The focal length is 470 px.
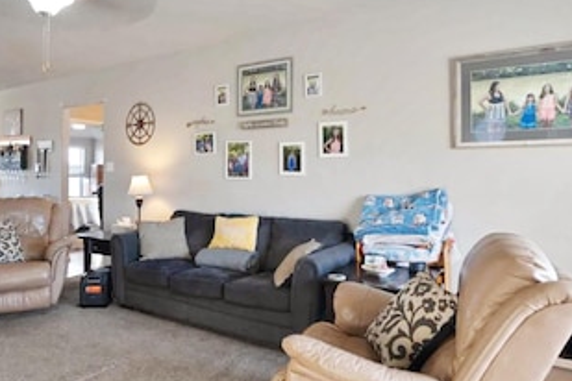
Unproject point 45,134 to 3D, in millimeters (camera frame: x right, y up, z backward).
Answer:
(-3306, 755, -6242)

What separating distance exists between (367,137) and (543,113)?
1.17 metres

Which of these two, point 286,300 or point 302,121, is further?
point 302,121

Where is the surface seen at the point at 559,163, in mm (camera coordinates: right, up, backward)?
(1689, 153, -3127)

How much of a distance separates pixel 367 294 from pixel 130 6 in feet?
9.11

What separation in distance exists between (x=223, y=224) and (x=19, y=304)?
69.9 inches

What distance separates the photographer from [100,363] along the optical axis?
9.22 feet

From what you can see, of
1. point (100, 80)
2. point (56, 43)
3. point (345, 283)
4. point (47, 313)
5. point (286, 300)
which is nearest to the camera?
point (345, 283)

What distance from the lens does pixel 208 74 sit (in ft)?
15.2

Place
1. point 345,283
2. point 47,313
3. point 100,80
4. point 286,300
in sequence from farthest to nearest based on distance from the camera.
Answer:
point 100,80, point 47,313, point 286,300, point 345,283

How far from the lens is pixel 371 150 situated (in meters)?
3.77

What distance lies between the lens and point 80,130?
32.7 ft

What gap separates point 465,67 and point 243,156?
6.48 feet

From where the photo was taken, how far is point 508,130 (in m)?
3.27

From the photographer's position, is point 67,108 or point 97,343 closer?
point 97,343

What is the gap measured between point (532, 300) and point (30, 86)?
22.5ft

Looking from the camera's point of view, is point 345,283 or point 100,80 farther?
point 100,80

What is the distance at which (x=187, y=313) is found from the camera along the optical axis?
357cm

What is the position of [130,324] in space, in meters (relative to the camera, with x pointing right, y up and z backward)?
(-1.24, -1.07, -3.57)

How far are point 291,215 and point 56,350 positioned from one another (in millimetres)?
2136

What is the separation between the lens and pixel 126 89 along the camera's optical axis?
5.29m

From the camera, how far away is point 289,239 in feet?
12.6

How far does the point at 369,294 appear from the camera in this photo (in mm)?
2407
